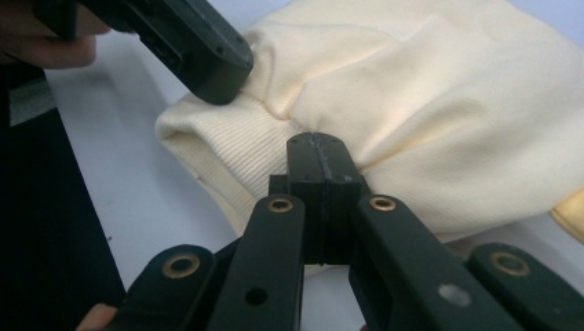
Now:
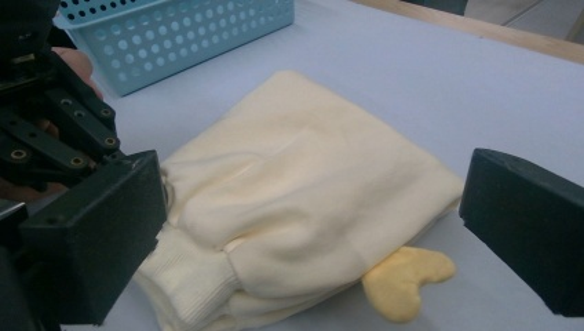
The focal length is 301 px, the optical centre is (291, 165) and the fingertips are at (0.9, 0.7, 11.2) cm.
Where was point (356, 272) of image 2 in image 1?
[547, 201]
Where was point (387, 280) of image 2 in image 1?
out of view
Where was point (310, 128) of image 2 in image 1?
[441, 17]
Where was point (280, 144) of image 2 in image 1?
[408, 28]
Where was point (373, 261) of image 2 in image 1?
[568, 189]
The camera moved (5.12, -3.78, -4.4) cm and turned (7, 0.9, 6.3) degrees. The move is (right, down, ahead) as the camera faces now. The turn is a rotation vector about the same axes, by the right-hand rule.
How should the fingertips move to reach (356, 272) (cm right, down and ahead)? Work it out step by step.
Same point in image 1: (547, 201)
Lens distortion: small
Corrected for the turn = (547, 201) rotated by (-7, -0.9, -6.3) degrees = (547, 210)
Parallax in x = 547 - 356 = 191 px
Pixels from centre = 547 - 291 = 256 px
Depth = (focal length * move right - pixels from centre * move ahead) / parallax = (301 * 5.12 - 256 * (-4.4)) / 191 = (1541.12 - (-1126.4)) / 191 = 2667.52 / 191 = 14.0 cm
Right of the camera = (x - centre x) * depth / focal length = (356 - 291) * 14.0 / 301 = 3.0 cm
Down from the camera = (y - centre y) * depth / focal length = (272 - 165) * 14.0 / 301 = 5.0 cm
From the fingertips = (right, down, depth) - fingertips = (3.0, 5.0, 14.0) - (0.9, 0.7, 11.2) = (2.1, 4.3, 2.8) cm
Is that point where the fingertips would close? no
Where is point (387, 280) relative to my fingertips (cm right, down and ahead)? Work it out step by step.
Same point in image 1: out of view, so can't triangulate
Depth: about 13.6 cm
Right of the camera = (x - centre x) * depth / focal length = (387 - 291) * 13.6 / 301 = 4.3 cm
Down from the camera = (y - centre y) * depth / focal length = (280 - 165) * 13.6 / 301 = 5.2 cm
From the fingertips = (right, down, depth) - fingertips = (4.3, 5.2, 13.6) - (0.9, 0.7, 11.2) = (3.4, 4.5, 2.4) cm
Is that point where the fingertips would close? no
